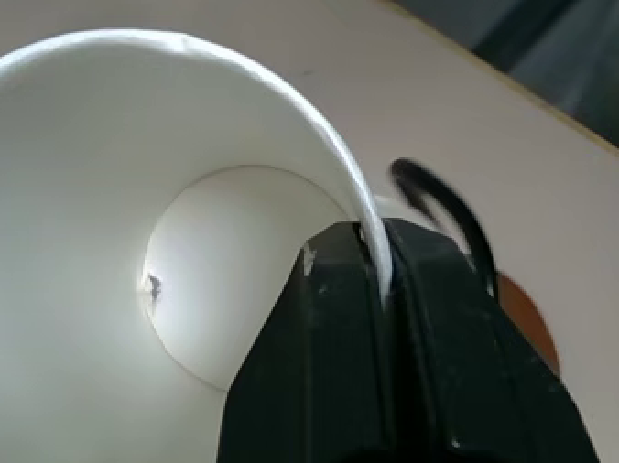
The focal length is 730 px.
Question: Depth to point [163, 388], please. Measure in inches.
Answer: 5.7

Question: Estimate the camera's range to point [442, 410]. Measure in inches.
Answer: 2.4

Question: Is it the case that point [290, 279] is closer to the camera than point [138, 383]? Answer yes or no.
Answer: yes

Question: i need the depth for point [15, 68]
Measure in inches.
Answer: 3.2

Question: Tell me the distance from the camera to point [284, 330]. Measure in inches.
Answer: 2.7

Question: Checking: how far is point [163, 388] from point [15, 68] in inches?
Answer: 3.1

Question: depth of point [352, 290]
Measure in inches.
Answer: 2.9

